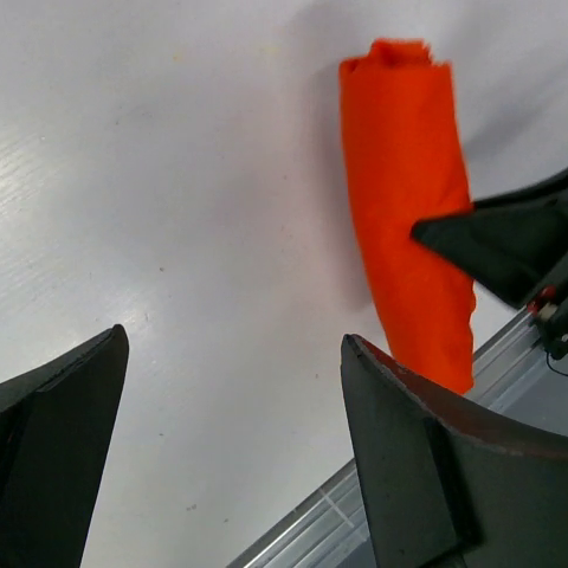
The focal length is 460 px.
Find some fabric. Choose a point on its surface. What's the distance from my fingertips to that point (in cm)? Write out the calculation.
Where the fingertips would meet: at (233, 342), depth ≈ 14.9 cm
Fabric: at (401, 147), depth ≈ 27.1 cm
Forward = object depth − fingertip depth = 27.1 − 14.9 = 12.2 cm
Right of the fingertips ≈ 9.4 cm
Down from the fingertips ≈ -10.0 cm
Straight-line distance = √(forward² + right² + down²) = √(12.2² + 9.4² + (-10.0)²) = 18.4 cm
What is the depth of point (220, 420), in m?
0.410
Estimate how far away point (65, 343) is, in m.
0.346
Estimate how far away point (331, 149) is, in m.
0.386
